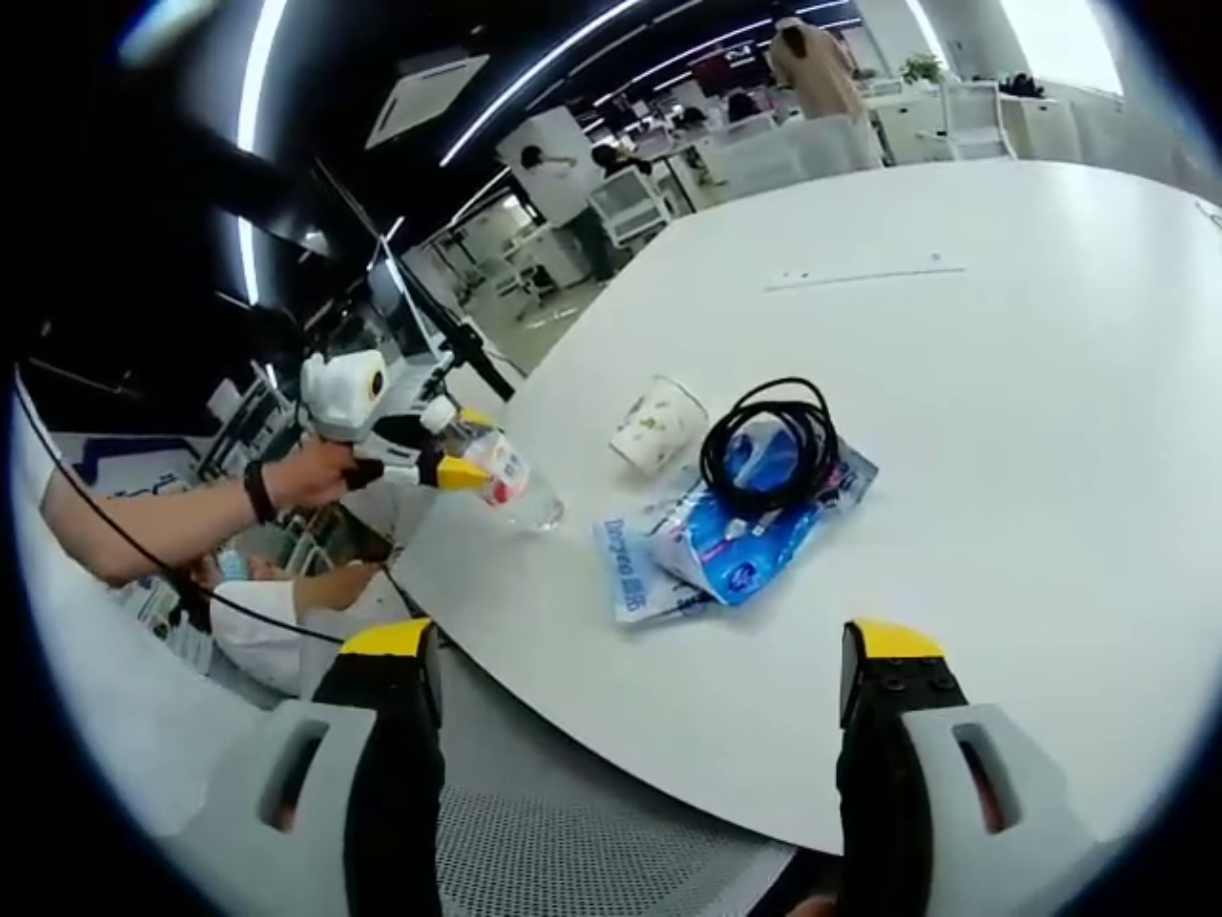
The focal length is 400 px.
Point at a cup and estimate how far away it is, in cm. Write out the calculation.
Location: (669, 415)
Opposite edges: (632, 465), (688, 392)
Apparent span = sqrt((688 - 632)^2 + (465 - 392)^2) = 92 px
Real span ≈ 8.2 cm
Depth = focal length * real span / apparent span = 400 * 8.2 / 92 = 35.7 cm
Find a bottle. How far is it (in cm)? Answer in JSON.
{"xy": [520, 491], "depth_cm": 36.9}
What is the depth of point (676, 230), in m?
1.02
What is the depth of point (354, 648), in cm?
8.0
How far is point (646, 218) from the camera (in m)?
2.71
